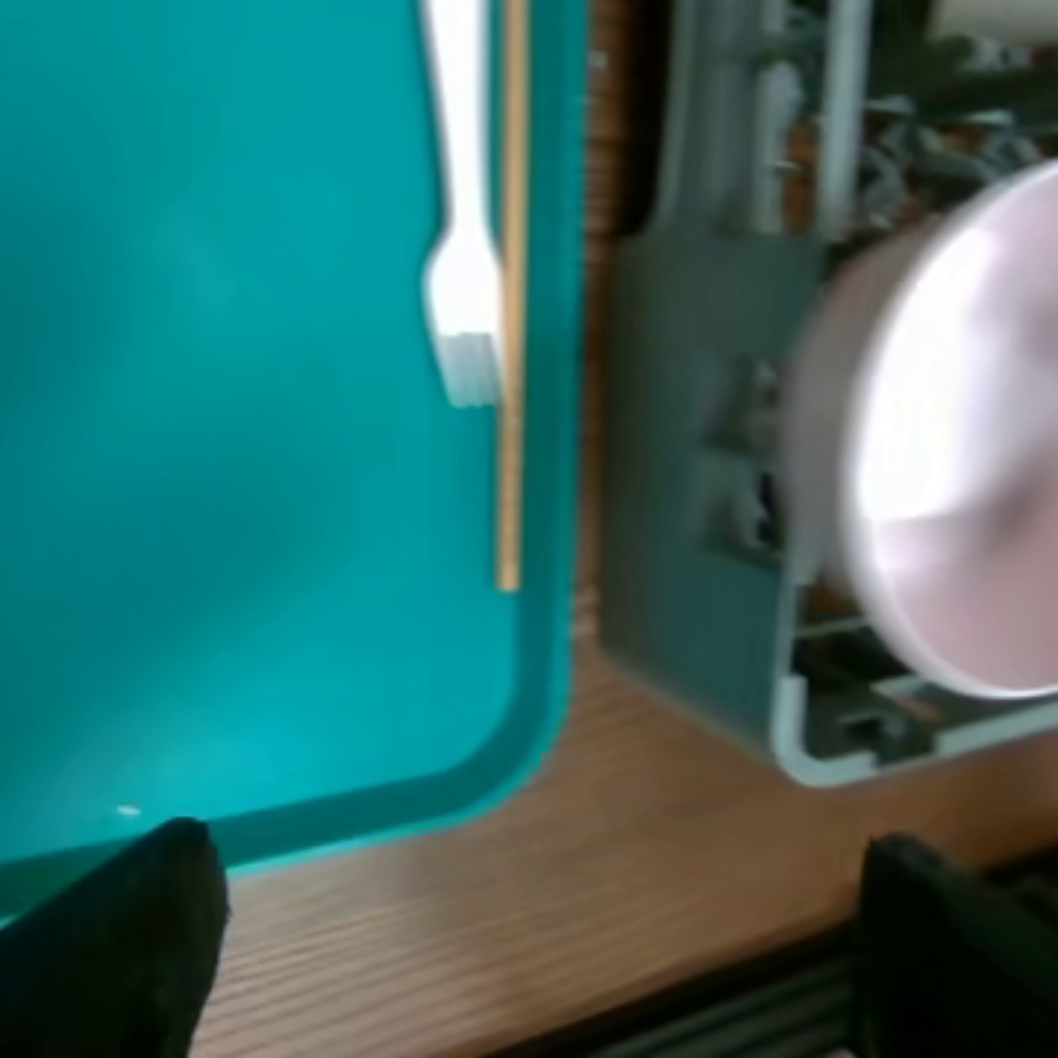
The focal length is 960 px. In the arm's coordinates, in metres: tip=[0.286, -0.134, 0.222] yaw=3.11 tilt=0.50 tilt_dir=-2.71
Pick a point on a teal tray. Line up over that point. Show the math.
Teal tray: pixel (48, 471)
Where the gripper would land: (211, 480)
Error right in the image: about -0.045 m
Error up in the image: about 0.006 m
Image right, in the arm's axes = (cos(yaw), sin(yaw)) = (cos(3.11), sin(3.11)) = (-1.000, 0.032)
Image up, in the arm's axes = (-sin(yaw), cos(yaw)) = (-0.032, -1.000)
Move = error right * image right + error up * image up = -0.045 * (-1.000, 0.032) + 0.006 * (-0.032, -1.000) = (0.045, -0.007) m
New position = tip + move = (0.286, -0.134) + (0.045, -0.007) = (0.331, -0.141) m
Distance to move = sqrt(0.045^2 + (-0.007)^2) = 0.046 m
Lined up before the move (within 0.02 m)? 0.046 >= 0.02, so no
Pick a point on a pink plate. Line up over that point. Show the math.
Pink plate: pixel (1021, 553)
Where the gripper would land: (211, 480)
Error right in the image: about 0.193 m
Error up in the image: about -0.011 m
Image right, in the arm's axes = (cos(yaw), sin(yaw)) = (cos(3.11), sin(3.11)) = (-1.000, 0.032)
Image up, in the arm's axes = (-sin(yaw), cos(yaw)) = (-0.032, -1.000)
Move = error right * image right + error up * image up = 0.193 * (-1.000, 0.032) + (-0.011) * (-0.032, -1.000) = (-0.193, 0.017) m
New position = tip + move = (0.286, -0.134) + (-0.193, 0.017) = (0.093, -0.117) m
Distance to move = sqrt((-0.193)^2 + 0.017^2) = 0.194 m
Lined up before the move (within 0.02 m)? 0.194 >= 0.02, so no
